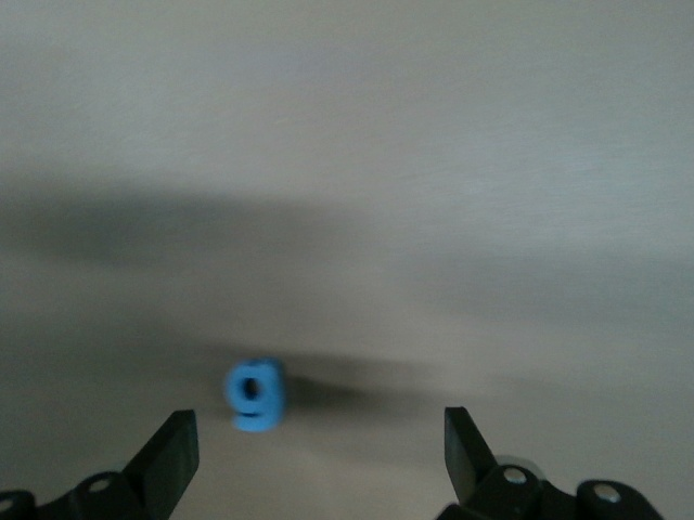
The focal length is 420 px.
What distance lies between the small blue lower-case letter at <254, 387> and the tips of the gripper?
5.0 centimeters
